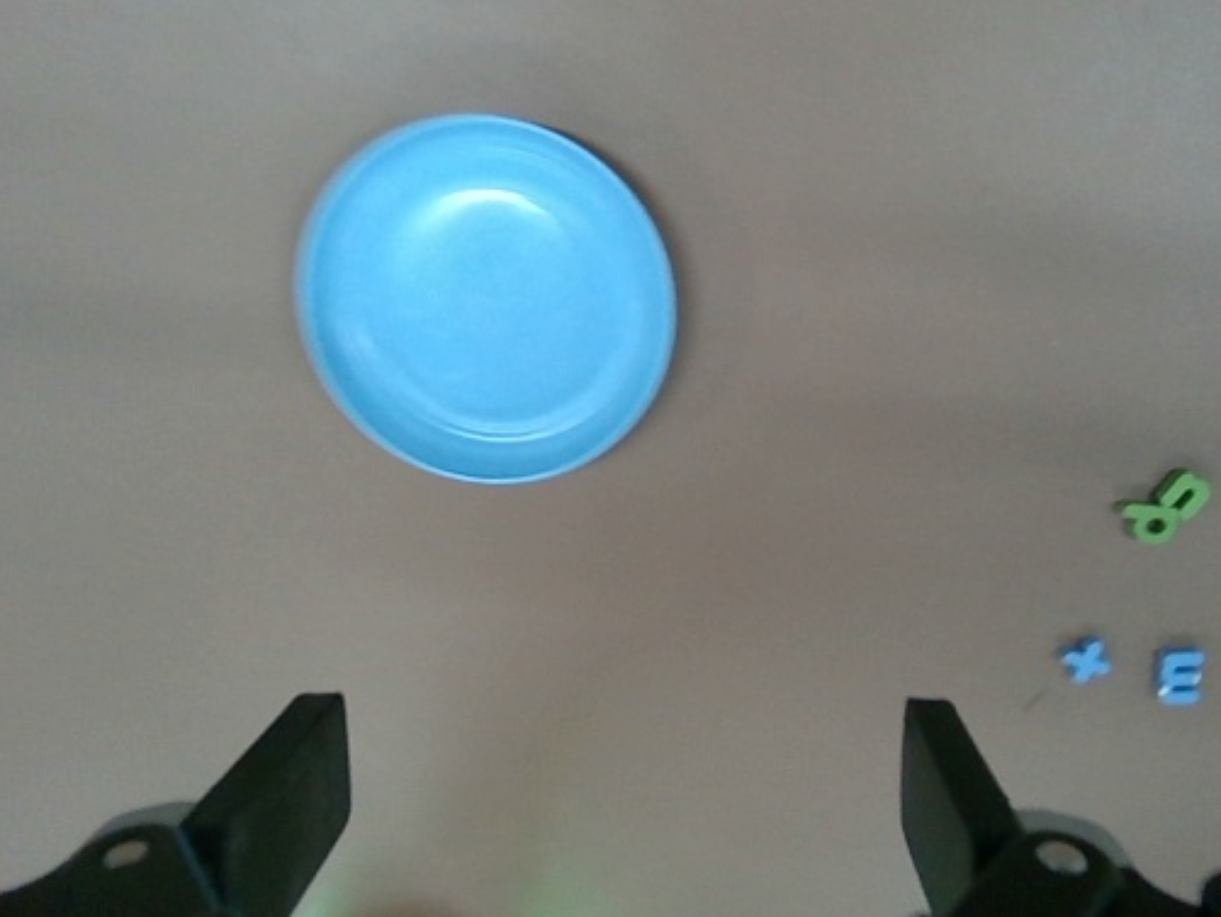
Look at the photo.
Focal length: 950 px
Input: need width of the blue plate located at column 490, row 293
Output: approx. 20.2 cm
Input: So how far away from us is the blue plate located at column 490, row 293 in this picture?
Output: approx. 51.9 cm
